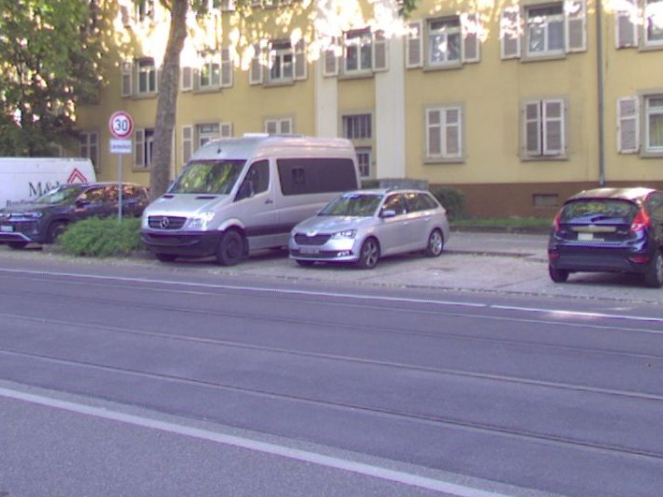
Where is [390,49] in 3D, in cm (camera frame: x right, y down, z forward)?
(194, -651, 3119)

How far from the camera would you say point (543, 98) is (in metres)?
28.5

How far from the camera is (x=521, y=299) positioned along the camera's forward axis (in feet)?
43.1

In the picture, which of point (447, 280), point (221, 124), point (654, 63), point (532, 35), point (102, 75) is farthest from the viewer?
point (102, 75)

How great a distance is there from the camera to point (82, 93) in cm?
3598

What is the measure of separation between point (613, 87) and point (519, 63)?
298cm

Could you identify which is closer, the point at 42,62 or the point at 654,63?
the point at 654,63

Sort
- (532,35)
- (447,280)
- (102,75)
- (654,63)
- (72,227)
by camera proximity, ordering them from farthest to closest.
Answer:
(102,75), (532,35), (654,63), (72,227), (447,280)

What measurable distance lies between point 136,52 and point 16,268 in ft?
70.8

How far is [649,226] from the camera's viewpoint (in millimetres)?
14338

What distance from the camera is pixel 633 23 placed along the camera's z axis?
2689 centimetres

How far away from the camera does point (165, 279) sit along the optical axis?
1574 centimetres

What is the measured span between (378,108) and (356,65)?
1.90m

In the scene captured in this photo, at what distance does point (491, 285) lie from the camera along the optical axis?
597 inches

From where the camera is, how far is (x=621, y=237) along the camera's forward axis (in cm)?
1432

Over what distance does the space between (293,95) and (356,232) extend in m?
17.2

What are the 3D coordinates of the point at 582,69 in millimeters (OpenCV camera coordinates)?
(7338, -5127, 27796)

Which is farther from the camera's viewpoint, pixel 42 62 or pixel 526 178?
pixel 42 62

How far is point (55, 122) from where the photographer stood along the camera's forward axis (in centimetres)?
3898

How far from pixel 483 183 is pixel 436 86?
346cm

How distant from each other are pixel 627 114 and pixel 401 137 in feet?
24.1

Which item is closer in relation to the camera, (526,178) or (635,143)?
(635,143)

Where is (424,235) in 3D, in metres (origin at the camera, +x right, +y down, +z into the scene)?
(1.86, -0.29, 19.29)
